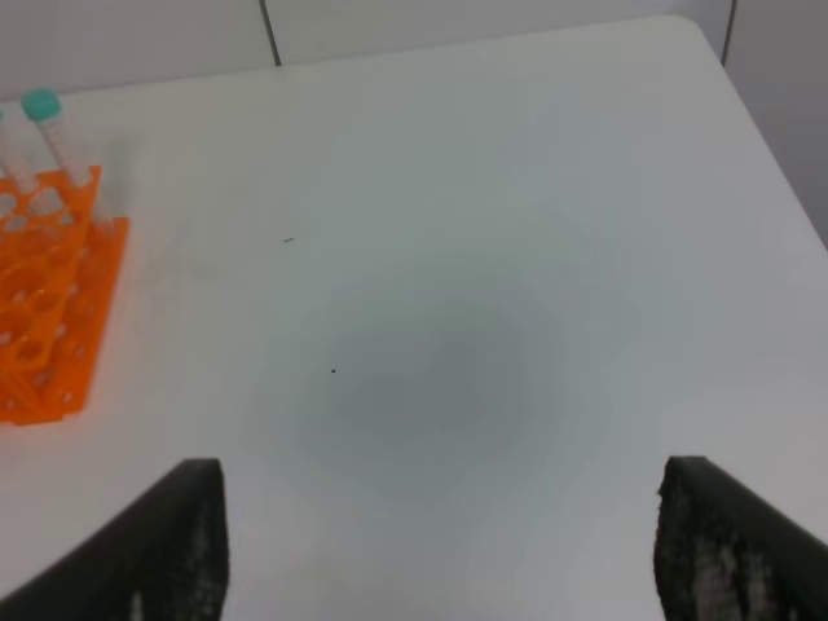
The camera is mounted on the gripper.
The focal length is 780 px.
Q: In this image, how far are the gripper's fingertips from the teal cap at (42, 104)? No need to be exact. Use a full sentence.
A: The gap between the jaw tips and the teal cap at (42, 104) is about 17 in.
